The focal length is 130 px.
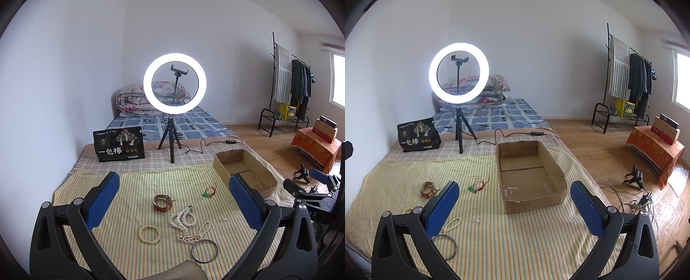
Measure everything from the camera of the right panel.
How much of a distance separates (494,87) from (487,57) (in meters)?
0.64

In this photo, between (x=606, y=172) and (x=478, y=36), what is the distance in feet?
6.61

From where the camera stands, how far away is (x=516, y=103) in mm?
1439

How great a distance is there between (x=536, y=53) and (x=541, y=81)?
41.1 cm

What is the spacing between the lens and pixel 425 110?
95.6 centimetres

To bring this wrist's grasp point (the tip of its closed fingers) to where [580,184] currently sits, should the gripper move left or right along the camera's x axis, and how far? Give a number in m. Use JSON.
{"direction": "right", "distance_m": 0.051}

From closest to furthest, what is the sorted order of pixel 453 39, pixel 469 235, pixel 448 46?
pixel 469 235, pixel 448 46, pixel 453 39

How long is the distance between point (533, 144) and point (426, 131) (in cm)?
49.0

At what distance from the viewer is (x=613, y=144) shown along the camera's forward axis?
4.146 feet

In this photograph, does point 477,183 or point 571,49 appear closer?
point 477,183

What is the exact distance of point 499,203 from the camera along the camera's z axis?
1.084 ft

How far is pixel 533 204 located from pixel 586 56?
210.8 cm

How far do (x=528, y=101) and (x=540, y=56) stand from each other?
26.24 inches

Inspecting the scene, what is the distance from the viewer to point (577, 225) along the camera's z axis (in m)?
0.25

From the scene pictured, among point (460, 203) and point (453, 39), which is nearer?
point (460, 203)

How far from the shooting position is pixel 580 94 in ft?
5.76

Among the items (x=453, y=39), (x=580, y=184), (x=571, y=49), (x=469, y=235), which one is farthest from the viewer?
(x=571, y=49)

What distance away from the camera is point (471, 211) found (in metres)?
0.30

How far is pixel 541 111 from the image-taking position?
72.77 inches

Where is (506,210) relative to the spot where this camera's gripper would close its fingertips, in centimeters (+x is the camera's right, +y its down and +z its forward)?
(-2.1, 12.3, 15.9)

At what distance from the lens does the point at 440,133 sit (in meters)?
0.73

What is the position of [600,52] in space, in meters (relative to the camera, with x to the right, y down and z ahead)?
(1.345, -1.437, 1.399)

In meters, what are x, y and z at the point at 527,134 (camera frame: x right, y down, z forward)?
(0.066, -0.046, 0.698)

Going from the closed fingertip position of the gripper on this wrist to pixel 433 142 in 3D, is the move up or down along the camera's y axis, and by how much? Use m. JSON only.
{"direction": "up", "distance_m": 0.040}

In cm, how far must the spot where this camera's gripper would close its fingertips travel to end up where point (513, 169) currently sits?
32.0

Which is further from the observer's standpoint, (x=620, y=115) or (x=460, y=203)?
(x=620, y=115)

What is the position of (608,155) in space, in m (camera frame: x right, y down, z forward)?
(0.932, 0.124, 1.071)
